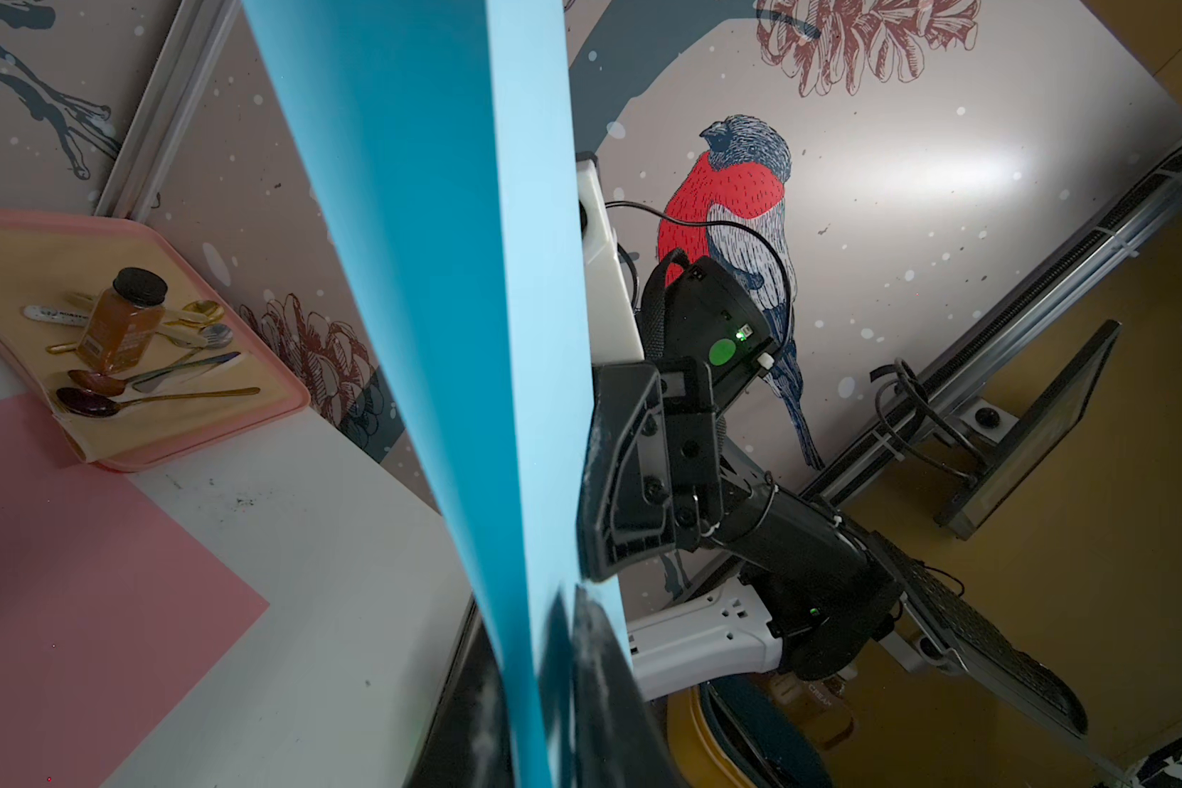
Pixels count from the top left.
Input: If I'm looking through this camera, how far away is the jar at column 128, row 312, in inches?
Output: Roughly 19.2 inches.
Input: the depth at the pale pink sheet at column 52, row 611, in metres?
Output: Maybe 0.354 metres.
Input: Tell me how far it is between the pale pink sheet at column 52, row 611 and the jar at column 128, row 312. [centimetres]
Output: roughly 26.2 centimetres
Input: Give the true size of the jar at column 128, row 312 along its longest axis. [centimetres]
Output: Maybe 11.2 centimetres.
